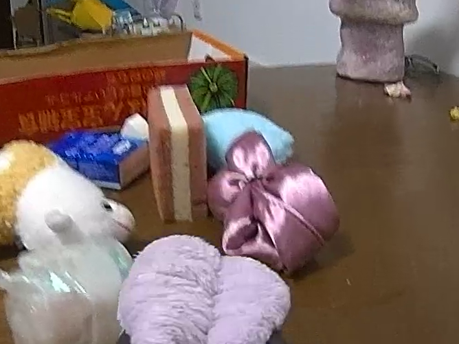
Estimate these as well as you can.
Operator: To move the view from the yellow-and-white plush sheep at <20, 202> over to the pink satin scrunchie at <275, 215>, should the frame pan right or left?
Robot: right
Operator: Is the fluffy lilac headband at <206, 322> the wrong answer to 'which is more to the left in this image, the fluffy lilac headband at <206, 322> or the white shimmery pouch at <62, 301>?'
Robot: yes
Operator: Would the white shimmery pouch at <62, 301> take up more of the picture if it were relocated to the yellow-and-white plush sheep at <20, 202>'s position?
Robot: no
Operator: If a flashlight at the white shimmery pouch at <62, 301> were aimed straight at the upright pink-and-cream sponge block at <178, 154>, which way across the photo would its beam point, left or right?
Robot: right
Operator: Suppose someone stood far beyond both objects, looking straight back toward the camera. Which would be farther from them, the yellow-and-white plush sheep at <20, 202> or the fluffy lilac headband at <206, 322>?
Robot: the fluffy lilac headband
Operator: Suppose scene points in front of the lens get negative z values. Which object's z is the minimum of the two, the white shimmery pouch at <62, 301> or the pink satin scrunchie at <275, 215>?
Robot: the pink satin scrunchie
